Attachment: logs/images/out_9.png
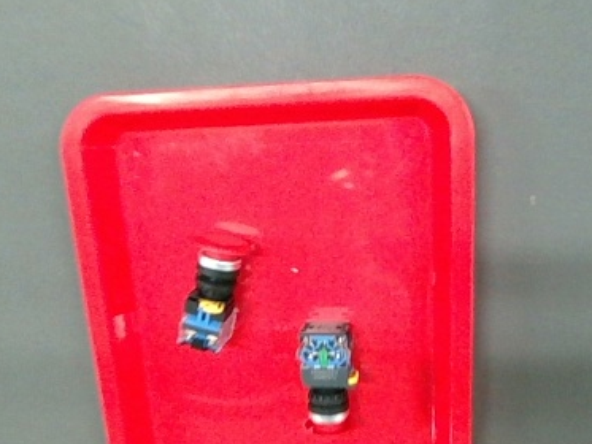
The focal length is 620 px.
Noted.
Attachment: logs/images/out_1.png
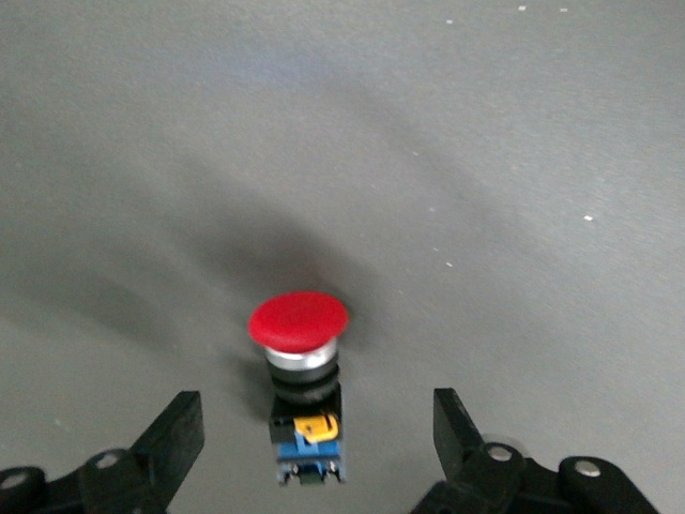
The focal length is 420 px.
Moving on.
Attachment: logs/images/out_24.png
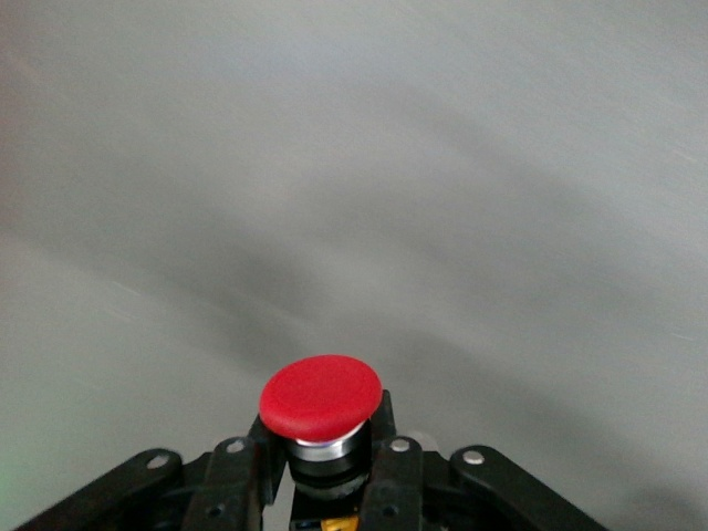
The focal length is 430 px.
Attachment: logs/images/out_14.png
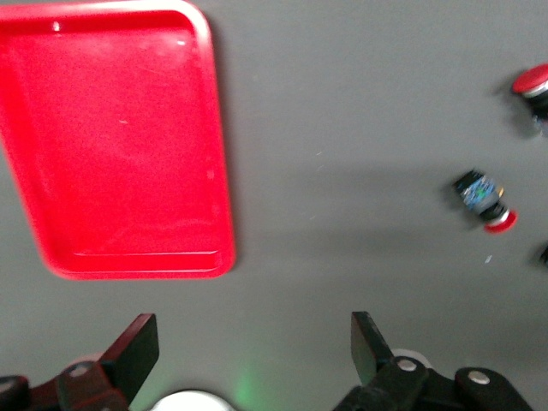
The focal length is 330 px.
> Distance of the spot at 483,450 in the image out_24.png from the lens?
11.0 centimetres
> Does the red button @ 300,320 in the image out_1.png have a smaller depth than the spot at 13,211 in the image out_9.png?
Yep
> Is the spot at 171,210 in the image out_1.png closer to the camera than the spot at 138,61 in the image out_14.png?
Yep
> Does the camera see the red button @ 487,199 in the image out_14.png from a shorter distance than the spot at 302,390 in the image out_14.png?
Yep
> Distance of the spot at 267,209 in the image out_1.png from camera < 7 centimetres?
Nope
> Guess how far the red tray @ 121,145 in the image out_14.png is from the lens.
41.8 centimetres
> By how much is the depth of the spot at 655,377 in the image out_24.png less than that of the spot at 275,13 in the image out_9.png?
18.1 centimetres
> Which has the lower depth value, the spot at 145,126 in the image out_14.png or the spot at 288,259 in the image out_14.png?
The spot at 145,126 in the image out_14.png
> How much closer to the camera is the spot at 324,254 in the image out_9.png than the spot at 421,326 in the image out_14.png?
7.8 centimetres
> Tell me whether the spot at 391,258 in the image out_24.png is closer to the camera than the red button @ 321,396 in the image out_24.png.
Nope
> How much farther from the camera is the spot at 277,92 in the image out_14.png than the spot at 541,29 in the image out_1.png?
24.3 centimetres
